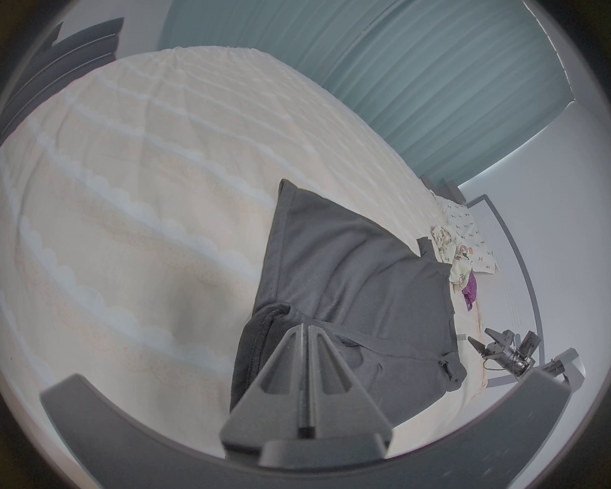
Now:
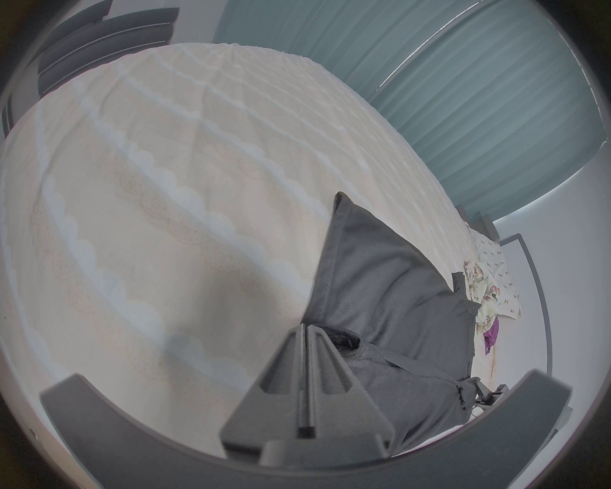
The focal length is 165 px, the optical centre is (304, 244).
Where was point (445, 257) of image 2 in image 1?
[407, 225]
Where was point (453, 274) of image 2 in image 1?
[418, 240]
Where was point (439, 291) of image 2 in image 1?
[401, 257]
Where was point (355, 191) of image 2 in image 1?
[301, 176]
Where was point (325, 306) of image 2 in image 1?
[276, 285]
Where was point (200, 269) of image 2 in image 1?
[160, 270]
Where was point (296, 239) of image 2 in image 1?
[242, 229]
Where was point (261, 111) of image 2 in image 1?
[202, 114]
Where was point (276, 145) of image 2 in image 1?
[217, 145]
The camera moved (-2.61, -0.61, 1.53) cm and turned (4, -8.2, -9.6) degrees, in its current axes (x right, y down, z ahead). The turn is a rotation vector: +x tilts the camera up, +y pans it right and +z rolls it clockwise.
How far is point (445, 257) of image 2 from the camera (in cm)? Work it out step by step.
Same point in image 1: (407, 225)
Lens distortion: too large to triangulate
Estimated depth ~ 34.7 cm
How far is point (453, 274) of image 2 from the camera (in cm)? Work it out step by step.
Same point in image 1: (418, 240)
Lens distortion: too large to triangulate
Estimated depth ~ 34.5 cm
